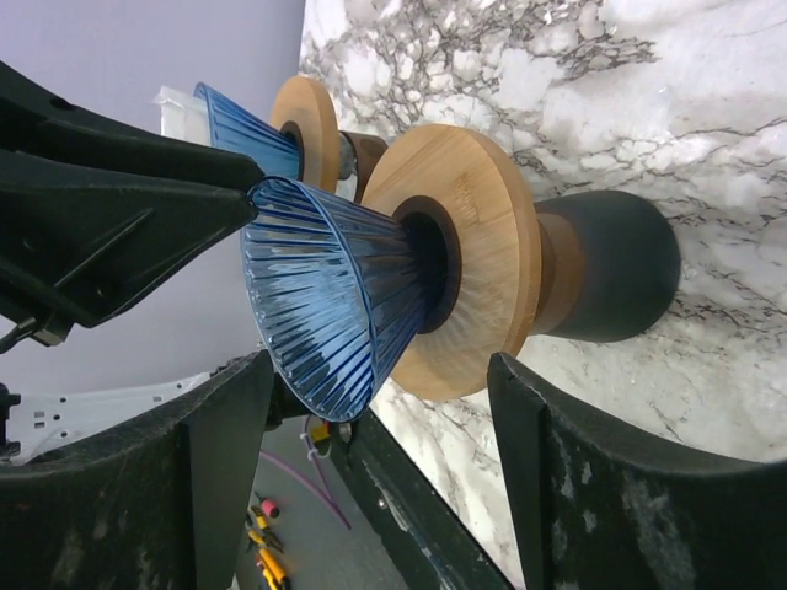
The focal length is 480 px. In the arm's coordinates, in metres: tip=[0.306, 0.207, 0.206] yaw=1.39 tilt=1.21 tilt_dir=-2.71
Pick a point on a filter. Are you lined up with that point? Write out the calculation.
Filter: at (239, 132)
Going straight down, the gripper lands at: (695, 331)
Offset right in the picture ≈ -0.170 m
Offset up in the picture ≈ 0.123 m
Picture right, in the arm's axes = (cos(yaw), sin(yaw)) = (cos(1.39), sin(1.39)) = (0.180, 0.984)
Picture up, in the arm's axes = (-sin(yaw), cos(yaw)) = (-0.984, 0.180)
Move = offset right · picture right + offset up · picture up = -0.170 · (0.180, 0.984) + 0.123 · (-0.984, 0.180) = (-0.152, -0.145) m
Target = tip + move = (0.306, 0.207) + (-0.152, -0.145) = (0.154, 0.062) m
Distance to move = √((-0.152)² + (-0.145)²) = 0.210 m
Lined up (within 0.02 m)? 0.210 ≥ 0.02, so no
